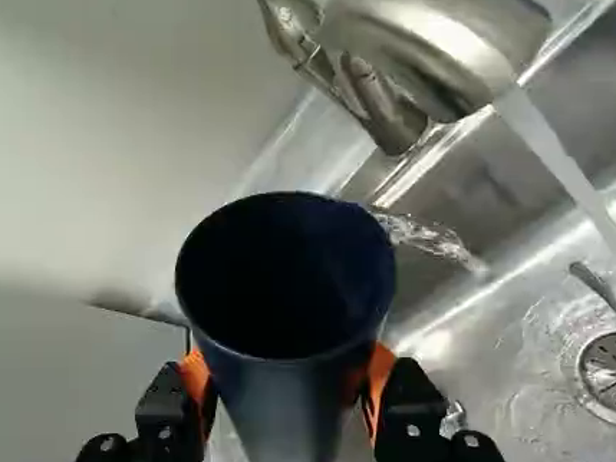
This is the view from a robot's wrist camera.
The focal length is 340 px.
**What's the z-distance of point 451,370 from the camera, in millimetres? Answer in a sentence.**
From the lens, point 451,370 is about 464 mm away.

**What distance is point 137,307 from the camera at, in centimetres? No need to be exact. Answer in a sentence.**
The z-distance from the camera to point 137,307 is 63 cm.

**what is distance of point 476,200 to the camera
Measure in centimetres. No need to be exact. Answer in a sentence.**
Point 476,200 is at a depth of 41 cm.

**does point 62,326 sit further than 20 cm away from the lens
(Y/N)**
Y

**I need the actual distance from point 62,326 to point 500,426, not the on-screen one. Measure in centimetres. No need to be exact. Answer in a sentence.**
The distance of point 62,326 from point 500,426 is about 60 cm.

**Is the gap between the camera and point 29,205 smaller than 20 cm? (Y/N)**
N

